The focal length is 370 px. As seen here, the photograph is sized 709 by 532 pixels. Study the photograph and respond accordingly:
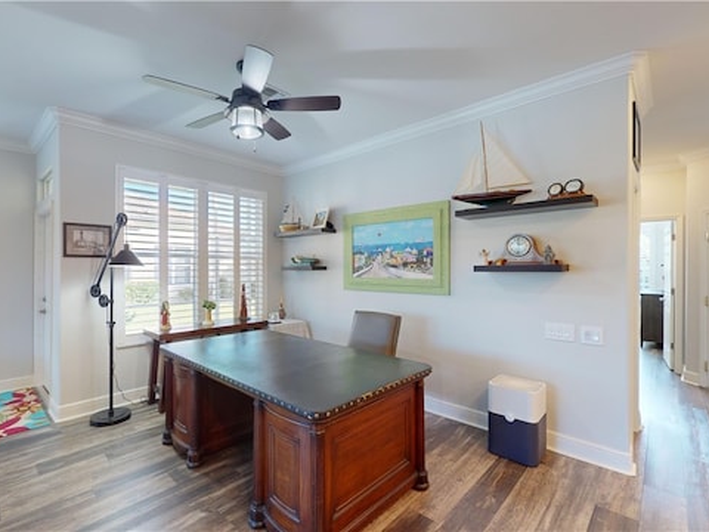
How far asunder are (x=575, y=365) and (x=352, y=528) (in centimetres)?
203

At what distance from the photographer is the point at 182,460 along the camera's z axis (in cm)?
257

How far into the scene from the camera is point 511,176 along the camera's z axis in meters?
3.06

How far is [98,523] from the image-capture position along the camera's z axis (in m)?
1.90

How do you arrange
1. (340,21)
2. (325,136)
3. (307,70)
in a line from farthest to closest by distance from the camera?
(325,136), (307,70), (340,21)

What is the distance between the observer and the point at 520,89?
3.09 m

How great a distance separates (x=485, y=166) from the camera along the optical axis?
317 cm

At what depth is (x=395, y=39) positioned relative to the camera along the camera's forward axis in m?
2.36

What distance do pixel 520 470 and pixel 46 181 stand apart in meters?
5.13

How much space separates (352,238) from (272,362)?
2.25 m

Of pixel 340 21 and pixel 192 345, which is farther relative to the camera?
pixel 192 345

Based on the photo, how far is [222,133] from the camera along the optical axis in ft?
12.5

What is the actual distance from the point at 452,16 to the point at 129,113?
9.33 feet

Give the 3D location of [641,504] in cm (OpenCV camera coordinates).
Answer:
(168, 142, 240)

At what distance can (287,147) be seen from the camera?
14.0 feet

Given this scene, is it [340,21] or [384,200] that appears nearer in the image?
[340,21]

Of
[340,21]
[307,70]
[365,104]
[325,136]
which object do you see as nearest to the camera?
[340,21]

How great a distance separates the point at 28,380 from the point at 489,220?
5.23 metres

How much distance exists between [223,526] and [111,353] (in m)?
2.04

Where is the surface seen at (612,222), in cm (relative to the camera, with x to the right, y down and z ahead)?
(178, -31, 281)

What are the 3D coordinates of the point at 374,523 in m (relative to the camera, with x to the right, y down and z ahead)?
(0.10, 1.43, 2.06)

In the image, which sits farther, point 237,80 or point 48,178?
point 48,178

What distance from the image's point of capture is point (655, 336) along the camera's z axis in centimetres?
689
